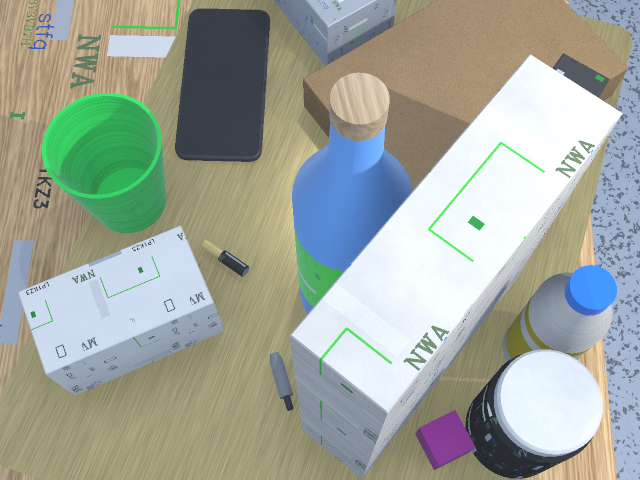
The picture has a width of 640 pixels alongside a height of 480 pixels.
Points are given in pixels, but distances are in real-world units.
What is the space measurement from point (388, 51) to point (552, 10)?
153 millimetres

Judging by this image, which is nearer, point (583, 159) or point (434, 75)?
point (583, 159)

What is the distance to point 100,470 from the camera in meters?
0.65

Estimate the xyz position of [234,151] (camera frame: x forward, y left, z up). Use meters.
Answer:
(0.741, 0.075, 0.078)

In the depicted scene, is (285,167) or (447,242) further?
(285,167)

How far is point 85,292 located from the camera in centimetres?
62.1

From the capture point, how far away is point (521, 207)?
42.9cm

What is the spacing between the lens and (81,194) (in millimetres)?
625

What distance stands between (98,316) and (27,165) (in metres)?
0.20

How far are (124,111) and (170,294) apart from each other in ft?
0.52

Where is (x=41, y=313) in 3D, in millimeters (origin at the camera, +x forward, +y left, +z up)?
(615, 203, -54)

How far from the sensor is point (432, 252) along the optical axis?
1.377ft

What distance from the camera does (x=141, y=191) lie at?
0.64 meters

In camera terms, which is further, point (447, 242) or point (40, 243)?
point (40, 243)

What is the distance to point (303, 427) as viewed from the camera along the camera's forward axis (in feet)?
2.12

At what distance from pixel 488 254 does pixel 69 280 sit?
0.34 m

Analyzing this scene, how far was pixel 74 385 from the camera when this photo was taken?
2.122 ft

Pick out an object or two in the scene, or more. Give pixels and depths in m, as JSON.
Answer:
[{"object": "bottle", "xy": [345, 186], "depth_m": 0.479}, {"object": "phone", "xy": [223, 85], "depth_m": 0.766}]
